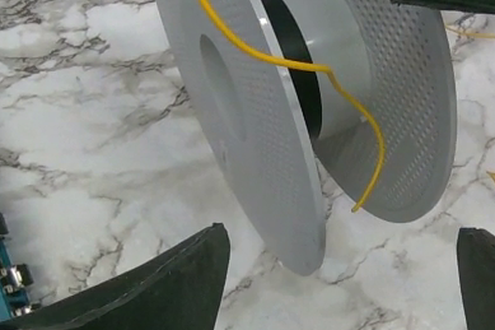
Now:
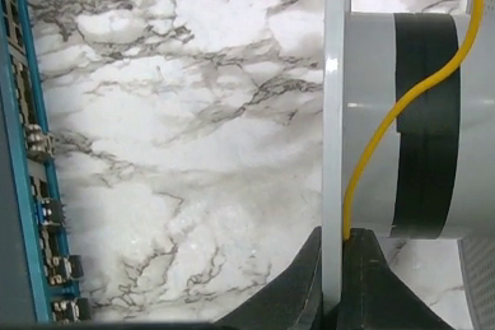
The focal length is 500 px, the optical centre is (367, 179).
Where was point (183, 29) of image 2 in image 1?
[98, 40]
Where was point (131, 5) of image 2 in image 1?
[40, 19]
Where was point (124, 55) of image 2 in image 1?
[39, 68]
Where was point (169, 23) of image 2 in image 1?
[83, 35]
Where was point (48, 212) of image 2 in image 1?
out of view
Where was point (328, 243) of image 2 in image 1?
moved
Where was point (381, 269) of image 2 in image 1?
on the gripper
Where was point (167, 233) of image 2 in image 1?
[110, 233]
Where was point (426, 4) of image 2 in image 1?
hidden
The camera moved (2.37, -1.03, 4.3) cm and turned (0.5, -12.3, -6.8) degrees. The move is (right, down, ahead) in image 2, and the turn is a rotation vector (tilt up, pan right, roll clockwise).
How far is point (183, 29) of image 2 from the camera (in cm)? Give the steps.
Match in image 1: (98, 40)
Lens distortion: small
With the camera's turn undone = (98, 40) rotated by (-0.5, 12.3, 6.8) degrees = (240, 33)
Shift in x = 240 - 183 = 57 px
Pixels from centre = 240 - 367 = -127 px
Depth = (focal length * move right - pixels from centre * move ahead) / shift = (500 * 2.37 - (-127) * 4.3) / 57 = (1185 - (-546.1)) / 57 = 1731.1 / 57 = 30.4 cm
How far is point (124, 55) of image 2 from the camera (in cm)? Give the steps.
Match in image 1: (39, 68)
Lens distortion: small
With the camera's turn undone = (39, 68) rotated by (-0.5, 12.3, 6.8) degrees = (189, 56)
Shift in x = 189 - 124 = 65 px
Pixels from centre = 189 - 367 = -178 px
Depth = (focal length * move right - pixels from centre * move ahead) / shift = (500 * 2.37 - (-178) * 4.3) / 65 = (1185 - (-765.4)) / 65 = 1950.4 / 65 = 30.0 cm
